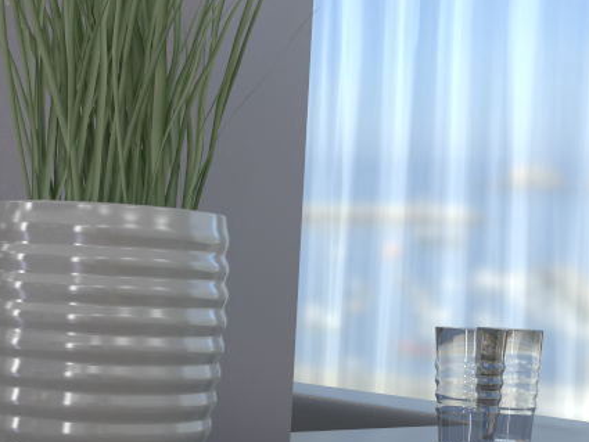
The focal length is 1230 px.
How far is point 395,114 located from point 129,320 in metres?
4.34

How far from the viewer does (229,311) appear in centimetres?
89

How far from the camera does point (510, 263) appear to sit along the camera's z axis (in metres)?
4.46

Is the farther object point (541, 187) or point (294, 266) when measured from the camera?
point (541, 187)

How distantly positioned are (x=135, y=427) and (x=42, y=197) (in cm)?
15

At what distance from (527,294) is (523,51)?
2.90ft

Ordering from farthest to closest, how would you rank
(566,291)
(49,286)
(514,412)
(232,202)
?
(566,291) → (514,412) → (232,202) → (49,286)

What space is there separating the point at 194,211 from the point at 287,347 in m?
0.24

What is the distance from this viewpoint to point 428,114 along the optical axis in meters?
4.80

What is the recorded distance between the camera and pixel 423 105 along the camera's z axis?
15.8ft

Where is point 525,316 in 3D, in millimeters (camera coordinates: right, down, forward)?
(809, 334, 4278)

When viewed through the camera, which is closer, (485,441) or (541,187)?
(485,441)

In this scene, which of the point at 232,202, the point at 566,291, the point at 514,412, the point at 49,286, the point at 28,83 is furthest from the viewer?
the point at 566,291

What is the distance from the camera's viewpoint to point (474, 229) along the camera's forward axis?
4.53m

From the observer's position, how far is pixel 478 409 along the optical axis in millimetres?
1182

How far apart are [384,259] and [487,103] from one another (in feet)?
2.59

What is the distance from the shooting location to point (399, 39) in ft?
16.3

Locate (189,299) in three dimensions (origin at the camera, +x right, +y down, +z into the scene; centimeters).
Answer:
(-6, 5, 71)

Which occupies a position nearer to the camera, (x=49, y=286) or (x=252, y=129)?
(x=49, y=286)

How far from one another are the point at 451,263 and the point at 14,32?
3.65m

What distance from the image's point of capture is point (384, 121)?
501cm

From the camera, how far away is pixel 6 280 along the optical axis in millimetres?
700

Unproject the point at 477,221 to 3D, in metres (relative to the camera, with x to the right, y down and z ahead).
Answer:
(0.68, 0.00, 4.54)
